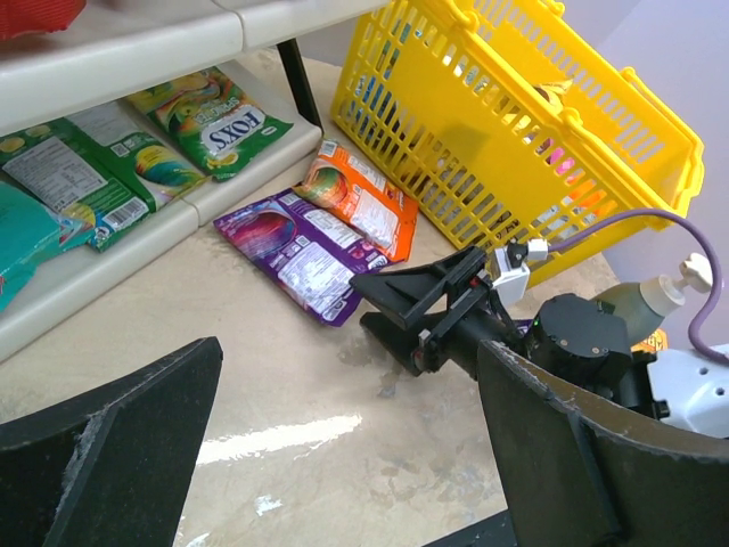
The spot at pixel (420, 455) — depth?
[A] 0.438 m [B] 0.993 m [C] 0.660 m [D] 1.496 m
A

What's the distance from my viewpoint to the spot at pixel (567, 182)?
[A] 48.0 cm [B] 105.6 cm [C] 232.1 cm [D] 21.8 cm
A

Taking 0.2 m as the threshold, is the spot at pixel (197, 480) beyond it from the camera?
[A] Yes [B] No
A

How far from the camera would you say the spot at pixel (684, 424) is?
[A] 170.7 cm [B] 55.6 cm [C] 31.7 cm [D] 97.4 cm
C

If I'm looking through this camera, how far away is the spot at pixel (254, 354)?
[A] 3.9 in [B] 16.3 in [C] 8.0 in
B

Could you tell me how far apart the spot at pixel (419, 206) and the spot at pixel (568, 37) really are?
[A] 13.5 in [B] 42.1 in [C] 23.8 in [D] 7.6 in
A

